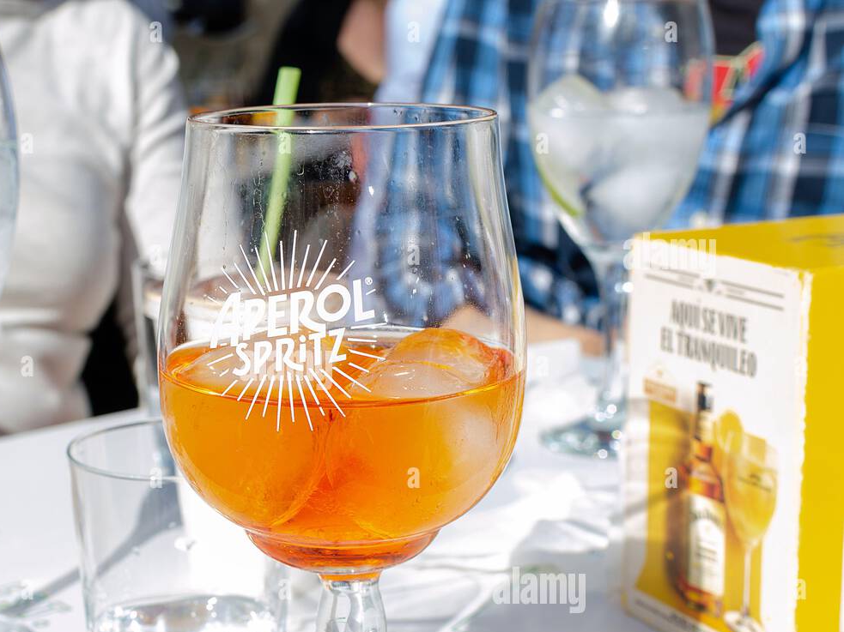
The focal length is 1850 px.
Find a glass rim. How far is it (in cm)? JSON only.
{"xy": [461, 120], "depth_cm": 46.0}
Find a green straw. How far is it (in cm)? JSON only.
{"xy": [281, 164], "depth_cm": 45.1}
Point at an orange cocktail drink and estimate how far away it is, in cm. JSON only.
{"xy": [348, 442], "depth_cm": 45.9}
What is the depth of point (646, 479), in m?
0.615
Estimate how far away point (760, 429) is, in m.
0.558
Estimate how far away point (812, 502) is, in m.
0.546
